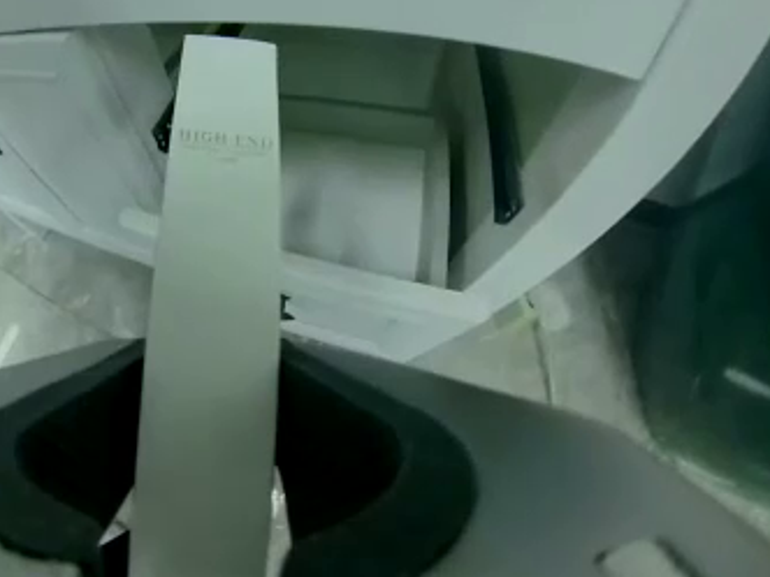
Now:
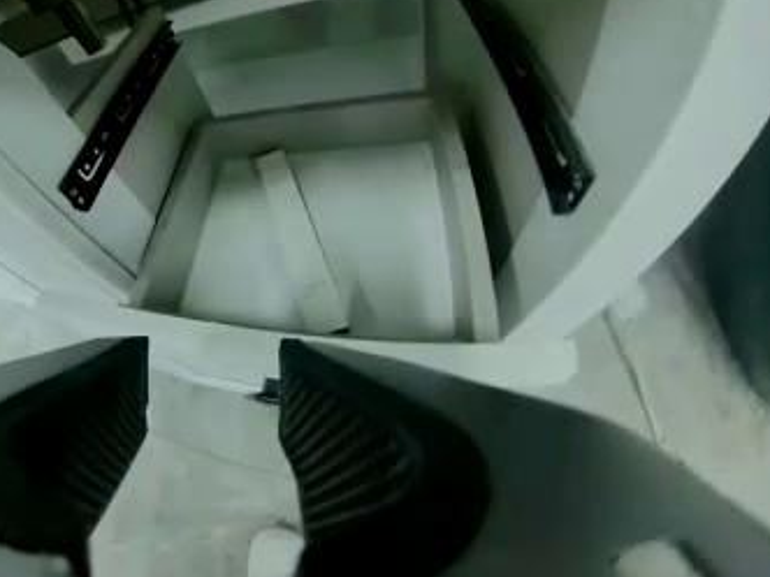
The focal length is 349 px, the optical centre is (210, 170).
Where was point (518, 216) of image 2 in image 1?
[475, 218]
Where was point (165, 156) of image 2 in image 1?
hidden
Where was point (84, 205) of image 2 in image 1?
[165, 147]
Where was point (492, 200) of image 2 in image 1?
[460, 202]
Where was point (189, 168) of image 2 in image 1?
hidden
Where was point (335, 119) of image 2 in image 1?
[355, 114]
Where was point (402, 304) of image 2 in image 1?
[372, 255]
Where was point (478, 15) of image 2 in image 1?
[486, 80]
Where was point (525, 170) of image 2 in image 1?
[485, 189]
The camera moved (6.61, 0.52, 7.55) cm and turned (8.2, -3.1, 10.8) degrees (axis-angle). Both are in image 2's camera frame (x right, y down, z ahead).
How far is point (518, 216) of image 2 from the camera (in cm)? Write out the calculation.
Match in image 1: (475, 218)
Lens distortion: too large to triangulate
Depth by eye ≈ 17.8 cm
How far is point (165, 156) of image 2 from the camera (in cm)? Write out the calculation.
Match in image 1: hidden, so can't triangulate
Depth by eye ≈ 34.3 cm
